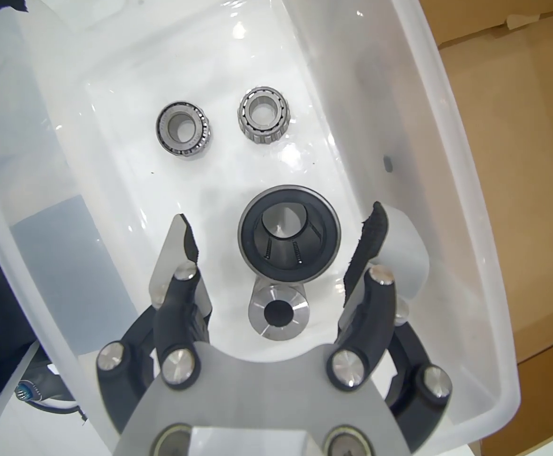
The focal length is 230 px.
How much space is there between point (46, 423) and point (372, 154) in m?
0.81

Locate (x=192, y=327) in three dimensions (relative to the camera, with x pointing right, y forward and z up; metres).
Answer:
(-0.026, 0.071, -0.031)

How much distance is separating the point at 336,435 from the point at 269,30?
0.21 m

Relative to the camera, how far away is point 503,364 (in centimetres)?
9.6

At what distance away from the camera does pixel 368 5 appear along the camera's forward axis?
7.9 centimetres

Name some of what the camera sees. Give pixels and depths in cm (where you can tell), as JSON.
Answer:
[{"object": "darker bearing", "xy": [182, 128], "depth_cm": 15.7}, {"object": "silver stub", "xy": [277, 312], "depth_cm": 14.0}, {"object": "lighter bearing", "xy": [262, 115], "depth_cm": 15.6}, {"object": "bin", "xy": [432, 90], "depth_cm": 7.3}, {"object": "ring", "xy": [287, 242]}]

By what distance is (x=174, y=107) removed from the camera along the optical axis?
15.0 centimetres

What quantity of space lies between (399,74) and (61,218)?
0.26 metres

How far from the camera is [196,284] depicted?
0.273 feet

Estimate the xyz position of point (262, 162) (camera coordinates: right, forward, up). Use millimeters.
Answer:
(-12, 170, 50)

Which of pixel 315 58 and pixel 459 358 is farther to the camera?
pixel 315 58

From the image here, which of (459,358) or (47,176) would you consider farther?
(47,176)

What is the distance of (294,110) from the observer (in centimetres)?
16.2

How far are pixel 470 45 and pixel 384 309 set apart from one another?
0.679 ft

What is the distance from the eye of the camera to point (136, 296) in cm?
19.6

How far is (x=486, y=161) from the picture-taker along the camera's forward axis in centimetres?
16.1

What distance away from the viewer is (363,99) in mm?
115
